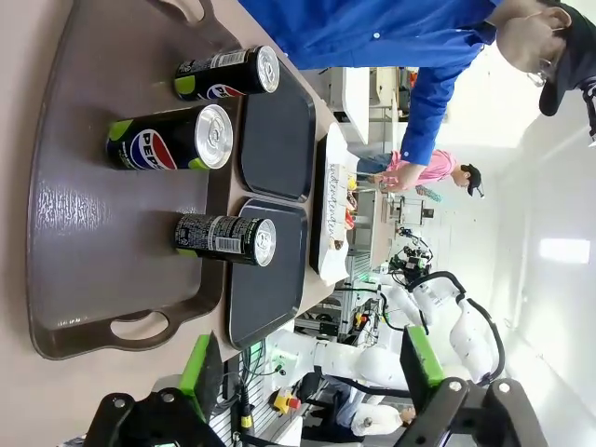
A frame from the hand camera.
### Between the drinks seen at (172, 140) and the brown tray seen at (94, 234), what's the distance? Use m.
I'd say 0.125 m.

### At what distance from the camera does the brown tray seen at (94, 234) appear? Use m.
0.278 m from the camera.

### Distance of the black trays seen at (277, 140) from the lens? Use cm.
The depth is 64.6 cm.

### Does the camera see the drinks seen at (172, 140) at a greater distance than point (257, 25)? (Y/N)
N

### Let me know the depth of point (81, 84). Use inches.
Approximately 9.4 in.

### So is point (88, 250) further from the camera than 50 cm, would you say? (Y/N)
N

